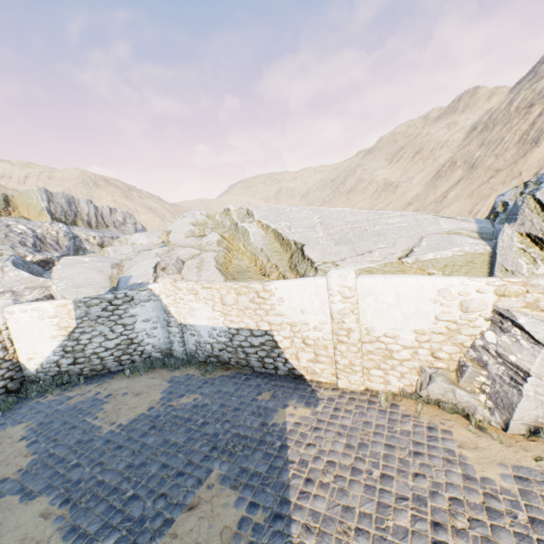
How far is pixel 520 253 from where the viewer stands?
23.0 ft

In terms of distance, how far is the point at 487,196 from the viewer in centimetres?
3400

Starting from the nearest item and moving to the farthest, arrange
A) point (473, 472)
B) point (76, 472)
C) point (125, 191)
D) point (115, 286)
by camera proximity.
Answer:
point (473, 472), point (76, 472), point (115, 286), point (125, 191)

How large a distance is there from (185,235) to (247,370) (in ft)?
38.5

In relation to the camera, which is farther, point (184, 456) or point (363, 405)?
point (363, 405)

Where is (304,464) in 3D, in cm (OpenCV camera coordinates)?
(64, 375, 529)

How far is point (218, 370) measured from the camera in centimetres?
930

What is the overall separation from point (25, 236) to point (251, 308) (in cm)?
2013

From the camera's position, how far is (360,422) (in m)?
6.14

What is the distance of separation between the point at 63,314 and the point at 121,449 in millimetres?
5841

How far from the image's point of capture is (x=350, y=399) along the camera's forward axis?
6.96 meters

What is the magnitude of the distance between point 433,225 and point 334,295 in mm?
5705

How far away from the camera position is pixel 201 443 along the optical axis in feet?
20.3

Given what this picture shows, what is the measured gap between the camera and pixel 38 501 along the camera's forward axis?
17.3ft

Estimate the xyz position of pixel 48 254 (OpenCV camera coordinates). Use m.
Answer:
(-15.63, -1.22, 18.98)

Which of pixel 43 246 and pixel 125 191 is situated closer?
pixel 43 246

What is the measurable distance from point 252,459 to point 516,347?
223 inches

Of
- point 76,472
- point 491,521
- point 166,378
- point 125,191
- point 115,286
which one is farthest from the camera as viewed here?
point 125,191

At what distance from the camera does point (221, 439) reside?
20.4 ft

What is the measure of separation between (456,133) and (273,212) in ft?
239

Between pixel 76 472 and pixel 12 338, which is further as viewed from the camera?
pixel 12 338

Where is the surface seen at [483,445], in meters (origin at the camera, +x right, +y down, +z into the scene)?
(4.02, 3.31, 5.17)

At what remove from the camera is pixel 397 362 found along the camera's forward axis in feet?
22.2
